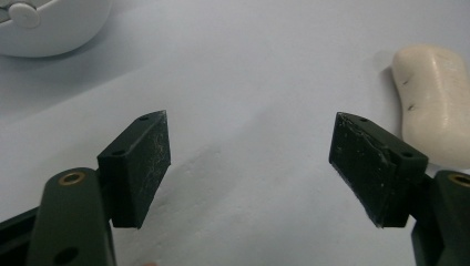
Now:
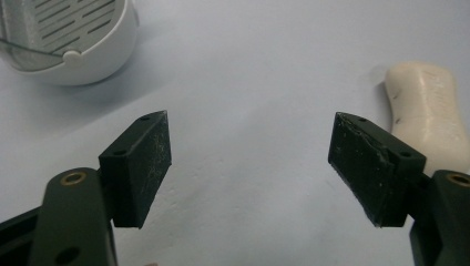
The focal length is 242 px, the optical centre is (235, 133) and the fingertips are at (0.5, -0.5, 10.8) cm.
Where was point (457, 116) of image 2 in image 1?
out of view
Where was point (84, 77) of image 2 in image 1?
[44, 44]
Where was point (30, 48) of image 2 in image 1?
out of view
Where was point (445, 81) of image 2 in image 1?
[458, 65]
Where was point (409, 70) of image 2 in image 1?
[420, 53]
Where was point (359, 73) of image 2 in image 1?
[364, 58]
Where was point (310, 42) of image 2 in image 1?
[311, 23]
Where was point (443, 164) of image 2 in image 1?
[465, 153]
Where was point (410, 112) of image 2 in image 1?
[424, 98]
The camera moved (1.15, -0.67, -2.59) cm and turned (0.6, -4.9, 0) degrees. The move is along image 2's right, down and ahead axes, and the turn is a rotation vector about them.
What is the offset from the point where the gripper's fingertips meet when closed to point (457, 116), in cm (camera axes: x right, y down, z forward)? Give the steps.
Match in image 1: out of view, so can't triangulate
Depth: about 16.5 cm
Right of the camera: about 15.3 cm
Down from the camera: about -1.1 cm
Offset = (right, down, depth) - fingertips = (15.3, -1.1, 16.5) - (0.5, -0.5, 10.8) = (14.8, -0.6, 5.7) cm
Would closing now pinch that exact spot? no
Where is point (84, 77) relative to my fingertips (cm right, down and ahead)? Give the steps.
Match in image 1: (44, 44)
Lens distortion: small
With the camera's turn undone = (44, 44) rotated by (-0.6, 4.9, 0) degrees = (76, 52)
Shift in y = 52 - 77 = -25 px
Pixels from centre = 52 - 133 = -81 px
Depth = (focal length * move down - pixels from centre * move ahead) / shift = (242 * (-0.67) - (-81) * (-2.59)) / (-25) = (-162.14 - 209.79) / (-25) = -371.93 / (-25) = 14.9 cm
Right of the camera = (x - centre x) * depth / focal length = (84 - 235) * 14.9 / 242 = -9.3 cm
Down from the camera = (y - centre y) * depth / focal length = (77 - 133) * 14.9 / 242 = -3.4 cm
Offset = (right, down, depth) - fingertips = (-9.3, -3.4, 14.9) - (0.5, -0.5, 10.8) = (-9.8, -2.9, 4.1) cm
Would closing now pinch that exact spot? no
